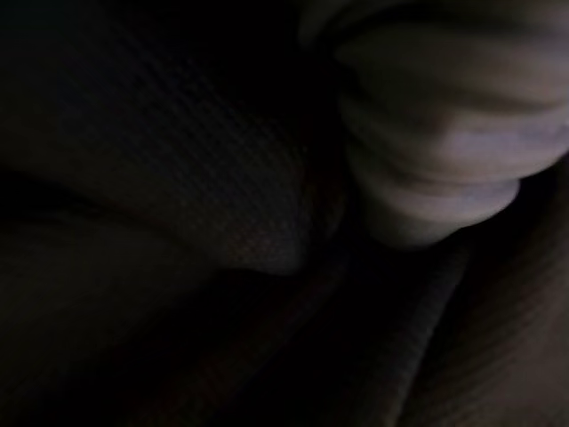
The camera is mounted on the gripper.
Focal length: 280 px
Depth of the point at (473, 121) from the viewer? (in m) -> About 0.054 m
Need depth of the point at (123, 36) from the camera. (in m) -> About 0.062 m
I'd like the distance from the camera to the point at (173, 93). (in m) -> About 0.069 m
Checking: how far is the point at (504, 400) from my camera right now? (in m) -> About 0.077 m
What's the range from the camera to the point at (100, 63)? (in m) -> About 0.063 m
So how far is the point at (120, 162) from the point at (173, 93)? (in m) -> About 0.022 m
Give the depth of the point at (528, 334) relative to the camera. (in m) -> About 0.072 m
